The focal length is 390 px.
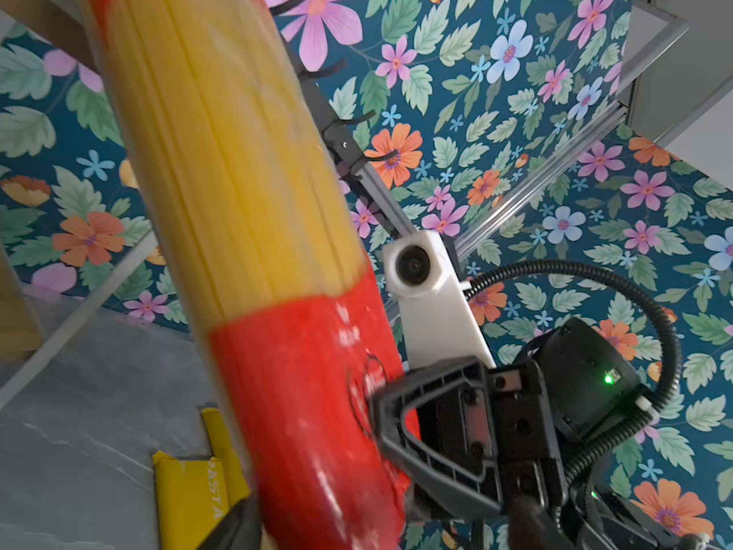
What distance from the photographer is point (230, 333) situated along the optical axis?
9.6 centimetres

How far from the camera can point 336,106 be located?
0.557m

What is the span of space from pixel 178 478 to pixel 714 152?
1107 millimetres

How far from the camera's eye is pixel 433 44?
56.2cm

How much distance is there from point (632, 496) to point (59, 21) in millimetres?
877

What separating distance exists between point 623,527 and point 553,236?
720mm

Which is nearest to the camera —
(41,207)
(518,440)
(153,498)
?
(518,440)

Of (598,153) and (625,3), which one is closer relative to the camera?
(625,3)

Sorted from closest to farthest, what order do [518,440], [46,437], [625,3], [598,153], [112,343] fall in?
1. [518,440]
2. [46,437]
3. [112,343]
4. [625,3]
5. [598,153]

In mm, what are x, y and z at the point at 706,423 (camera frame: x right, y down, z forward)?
(589, 242, 622)

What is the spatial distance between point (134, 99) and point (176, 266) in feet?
0.129

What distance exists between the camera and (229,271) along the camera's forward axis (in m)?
0.096

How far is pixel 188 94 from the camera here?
0.099 m

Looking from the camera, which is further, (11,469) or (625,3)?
(625,3)

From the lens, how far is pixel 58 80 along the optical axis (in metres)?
0.408

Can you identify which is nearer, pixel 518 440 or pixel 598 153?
pixel 518 440

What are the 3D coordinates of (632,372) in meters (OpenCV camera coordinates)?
(0.177, 0.061, 0.243)

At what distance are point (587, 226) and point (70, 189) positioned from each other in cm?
90.1

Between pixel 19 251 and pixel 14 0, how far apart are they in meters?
0.465

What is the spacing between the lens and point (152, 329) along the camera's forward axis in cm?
61.4

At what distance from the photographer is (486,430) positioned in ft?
0.565

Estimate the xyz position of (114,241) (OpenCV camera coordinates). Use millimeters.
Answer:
(-329, -39, 536)

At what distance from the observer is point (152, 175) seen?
10.0 centimetres
